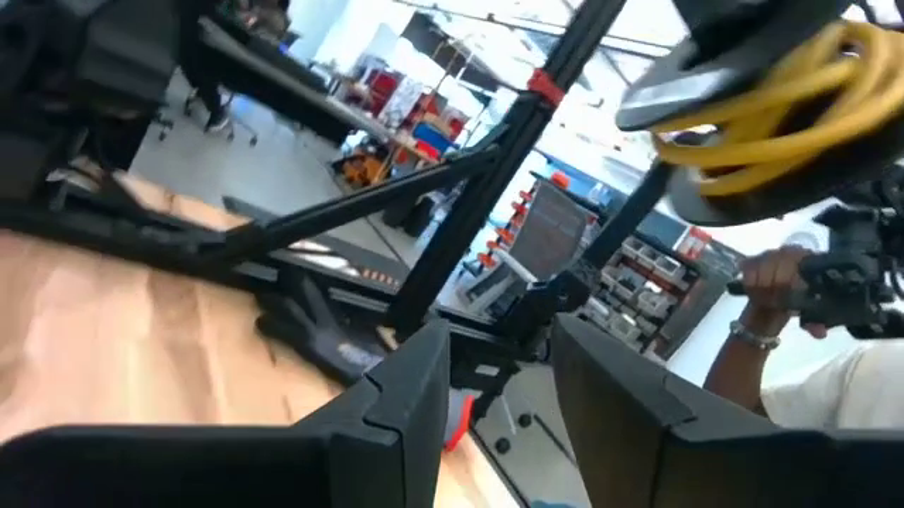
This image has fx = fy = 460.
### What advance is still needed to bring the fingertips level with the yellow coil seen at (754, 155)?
18 millimeters.

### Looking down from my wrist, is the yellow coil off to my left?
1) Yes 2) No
2

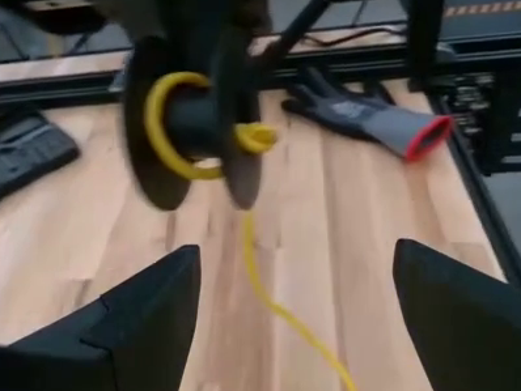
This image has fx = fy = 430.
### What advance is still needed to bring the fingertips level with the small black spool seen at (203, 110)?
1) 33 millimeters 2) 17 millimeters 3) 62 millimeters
3

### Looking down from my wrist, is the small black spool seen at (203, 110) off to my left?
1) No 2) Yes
2

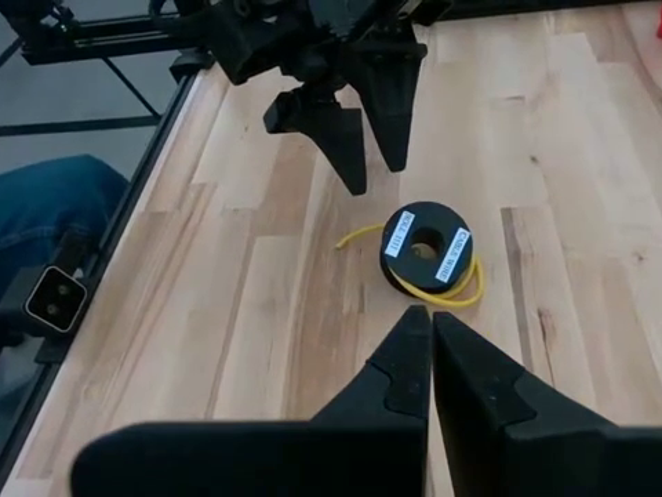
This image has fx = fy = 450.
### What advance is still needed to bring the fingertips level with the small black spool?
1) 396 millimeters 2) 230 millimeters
2

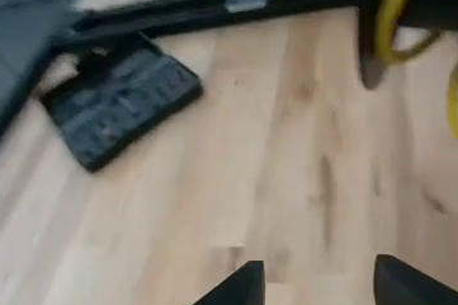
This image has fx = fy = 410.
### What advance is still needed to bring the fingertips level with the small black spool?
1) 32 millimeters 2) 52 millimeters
1

